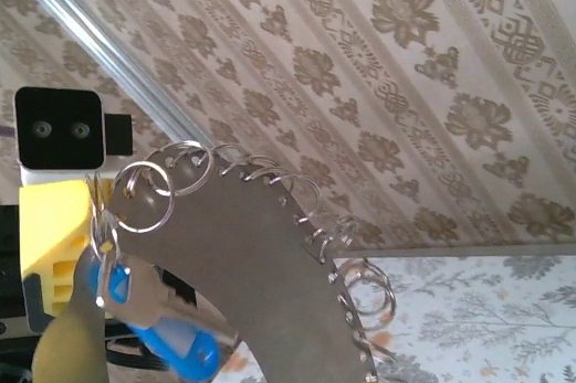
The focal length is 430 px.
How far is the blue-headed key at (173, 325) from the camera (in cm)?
13.5
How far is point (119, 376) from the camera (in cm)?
77.8
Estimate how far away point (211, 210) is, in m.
0.13
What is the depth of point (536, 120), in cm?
39.5
